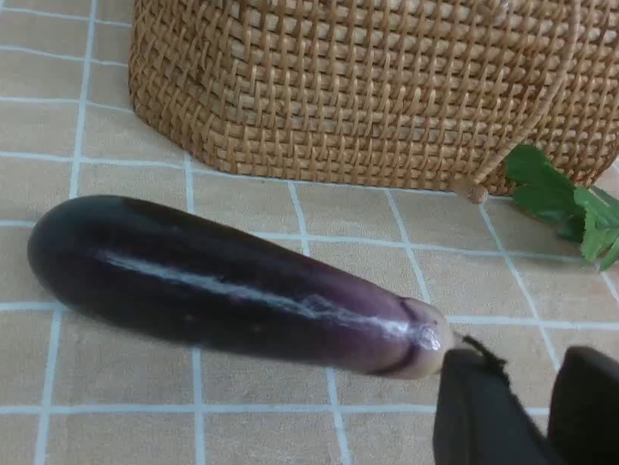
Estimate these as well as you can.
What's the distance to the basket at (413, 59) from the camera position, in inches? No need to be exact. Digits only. 11
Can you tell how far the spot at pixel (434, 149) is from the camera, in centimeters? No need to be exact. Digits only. 31
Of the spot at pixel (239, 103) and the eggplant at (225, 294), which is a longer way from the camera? spot at pixel (239, 103)
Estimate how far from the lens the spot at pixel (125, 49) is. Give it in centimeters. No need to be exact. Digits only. 37
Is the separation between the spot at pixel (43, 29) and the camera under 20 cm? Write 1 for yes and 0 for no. 0
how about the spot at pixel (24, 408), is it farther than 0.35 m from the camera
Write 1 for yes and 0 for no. 0
